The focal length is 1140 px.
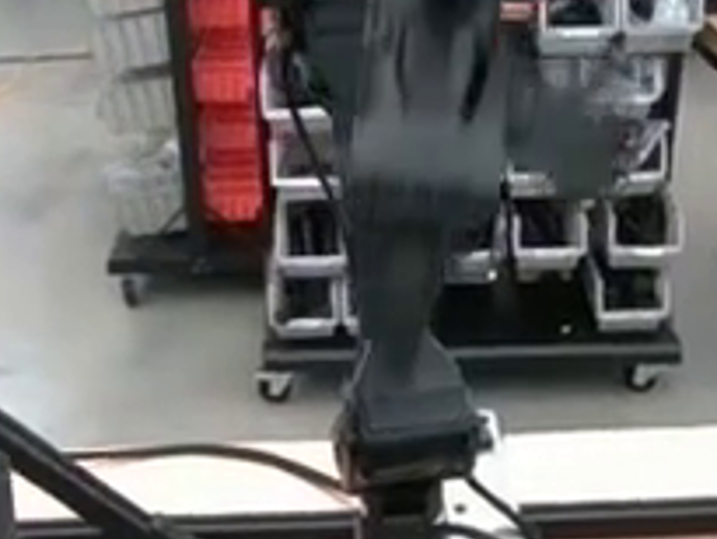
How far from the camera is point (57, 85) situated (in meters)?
4.75

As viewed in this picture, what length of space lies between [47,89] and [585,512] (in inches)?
168.06

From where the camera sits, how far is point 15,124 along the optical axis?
431.7 centimetres

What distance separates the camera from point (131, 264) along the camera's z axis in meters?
2.97

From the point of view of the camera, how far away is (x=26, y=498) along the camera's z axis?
0.84 m

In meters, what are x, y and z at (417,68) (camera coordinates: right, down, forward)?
(0.023, -0.081, 0.463)

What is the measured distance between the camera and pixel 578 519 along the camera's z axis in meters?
0.81

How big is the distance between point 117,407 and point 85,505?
5.895 feet

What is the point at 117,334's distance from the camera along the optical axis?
2.80 metres

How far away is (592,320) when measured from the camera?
101.98 inches

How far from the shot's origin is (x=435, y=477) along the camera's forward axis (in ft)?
2.46

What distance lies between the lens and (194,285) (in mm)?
3016

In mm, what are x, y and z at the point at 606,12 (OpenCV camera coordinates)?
(484, -506, 2280)

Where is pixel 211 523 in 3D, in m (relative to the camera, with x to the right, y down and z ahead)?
(-0.108, 0.185, 0.810)
